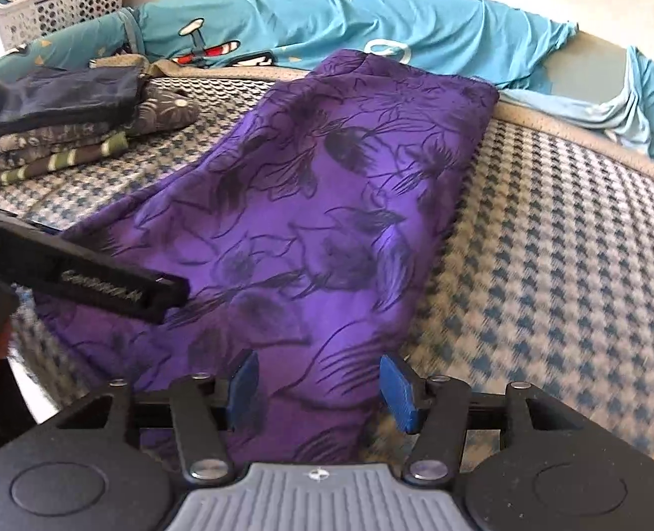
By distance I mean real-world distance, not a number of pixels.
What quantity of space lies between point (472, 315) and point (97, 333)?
0.769 ft

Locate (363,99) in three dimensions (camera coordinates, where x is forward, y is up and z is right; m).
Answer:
(0.384, 0.183, 0.041)

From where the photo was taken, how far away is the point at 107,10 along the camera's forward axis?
634 mm

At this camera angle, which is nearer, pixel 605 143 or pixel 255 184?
pixel 255 184

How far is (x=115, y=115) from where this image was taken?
1.240 feet

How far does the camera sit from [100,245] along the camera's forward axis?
245 mm

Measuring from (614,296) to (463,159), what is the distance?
17.9 centimetres

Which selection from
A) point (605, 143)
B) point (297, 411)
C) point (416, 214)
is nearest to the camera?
point (297, 411)

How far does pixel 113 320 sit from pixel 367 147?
253 millimetres

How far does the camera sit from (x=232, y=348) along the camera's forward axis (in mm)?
196

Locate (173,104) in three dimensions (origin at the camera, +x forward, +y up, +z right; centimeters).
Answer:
(41.3, 20.5, -19.3)

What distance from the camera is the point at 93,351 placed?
0.611 feet

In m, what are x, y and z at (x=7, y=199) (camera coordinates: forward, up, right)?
(0.333, 0.085, -0.397)

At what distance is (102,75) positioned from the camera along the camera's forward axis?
0.421m

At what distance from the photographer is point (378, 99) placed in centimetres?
38.2

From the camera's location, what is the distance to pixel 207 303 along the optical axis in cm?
21.7

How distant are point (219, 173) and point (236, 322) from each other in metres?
0.139

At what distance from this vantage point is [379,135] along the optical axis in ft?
1.088

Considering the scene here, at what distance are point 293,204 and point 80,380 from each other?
0.204 metres

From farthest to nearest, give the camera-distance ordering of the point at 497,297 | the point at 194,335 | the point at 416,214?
the point at 416,214
the point at 497,297
the point at 194,335

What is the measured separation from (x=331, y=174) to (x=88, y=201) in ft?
0.829

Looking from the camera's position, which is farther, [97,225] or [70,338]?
[97,225]

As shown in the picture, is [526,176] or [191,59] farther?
[191,59]
